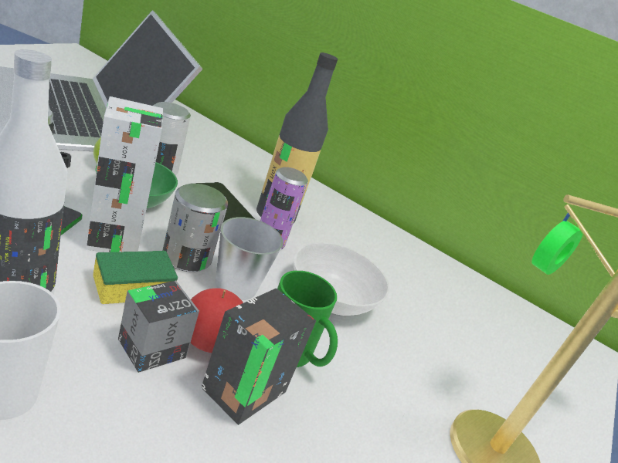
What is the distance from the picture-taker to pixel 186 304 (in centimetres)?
62.0

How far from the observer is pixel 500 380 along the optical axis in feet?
2.659

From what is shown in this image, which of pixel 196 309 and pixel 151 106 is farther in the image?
pixel 151 106

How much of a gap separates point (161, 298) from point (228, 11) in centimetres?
81.3

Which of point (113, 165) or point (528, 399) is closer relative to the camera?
point (528, 399)

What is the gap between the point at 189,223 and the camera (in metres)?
0.748

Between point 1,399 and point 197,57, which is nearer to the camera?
point 1,399

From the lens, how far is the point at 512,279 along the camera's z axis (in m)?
1.063

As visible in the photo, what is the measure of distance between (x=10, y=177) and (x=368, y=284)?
0.533m

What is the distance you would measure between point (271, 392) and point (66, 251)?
0.352m

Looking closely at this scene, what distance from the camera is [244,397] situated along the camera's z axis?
580 millimetres

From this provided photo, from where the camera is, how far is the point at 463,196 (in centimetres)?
106.3

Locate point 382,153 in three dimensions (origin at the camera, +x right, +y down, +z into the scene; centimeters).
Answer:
(15.1, -16.0, 112.1)

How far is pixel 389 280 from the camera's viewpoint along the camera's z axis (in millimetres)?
948

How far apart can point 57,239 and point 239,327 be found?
0.720ft

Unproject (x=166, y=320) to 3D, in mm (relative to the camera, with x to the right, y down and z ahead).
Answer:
(-154, 96, 593)

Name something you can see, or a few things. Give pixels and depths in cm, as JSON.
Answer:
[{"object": "sponge", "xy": [130, 272], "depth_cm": 69.4}, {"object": "bowl", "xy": [345, 276], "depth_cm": 88.8}, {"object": "bottle", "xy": [30, 179], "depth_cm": 52.2}]

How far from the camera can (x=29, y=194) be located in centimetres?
52.7
